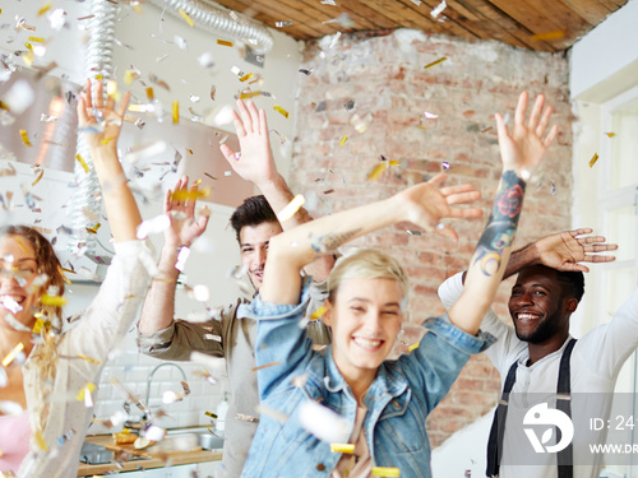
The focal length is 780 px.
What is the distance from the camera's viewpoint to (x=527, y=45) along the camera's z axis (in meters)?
4.20

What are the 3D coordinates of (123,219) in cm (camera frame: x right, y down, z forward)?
(-45, -4, 175)

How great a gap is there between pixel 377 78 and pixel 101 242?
171cm

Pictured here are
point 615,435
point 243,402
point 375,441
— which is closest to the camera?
point 375,441

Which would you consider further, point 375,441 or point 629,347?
point 629,347

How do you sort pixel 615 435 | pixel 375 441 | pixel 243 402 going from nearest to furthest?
1. pixel 375 441
2. pixel 243 402
3. pixel 615 435

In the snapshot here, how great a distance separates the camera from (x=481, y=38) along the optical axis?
4192 millimetres

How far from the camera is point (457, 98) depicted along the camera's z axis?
4.12 meters

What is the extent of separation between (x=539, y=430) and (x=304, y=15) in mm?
2774

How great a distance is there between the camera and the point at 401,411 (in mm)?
1515

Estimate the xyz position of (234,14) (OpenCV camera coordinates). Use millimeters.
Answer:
(-441, -1167, 4025)

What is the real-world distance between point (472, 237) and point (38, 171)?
2.15 meters

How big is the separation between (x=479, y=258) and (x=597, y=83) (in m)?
2.66

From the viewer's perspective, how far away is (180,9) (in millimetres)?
3750

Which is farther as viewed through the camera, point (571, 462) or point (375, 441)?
point (571, 462)

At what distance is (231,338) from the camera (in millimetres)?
1937

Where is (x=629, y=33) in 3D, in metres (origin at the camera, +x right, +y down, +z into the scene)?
(1.42, -0.94, 3.59)

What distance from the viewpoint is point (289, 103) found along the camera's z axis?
4473mm

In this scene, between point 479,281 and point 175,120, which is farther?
point 175,120

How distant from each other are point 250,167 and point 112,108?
0.34m

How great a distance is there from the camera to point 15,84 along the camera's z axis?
10.9ft

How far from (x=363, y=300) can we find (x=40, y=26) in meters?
2.51

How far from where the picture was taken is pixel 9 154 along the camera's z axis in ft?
10.7
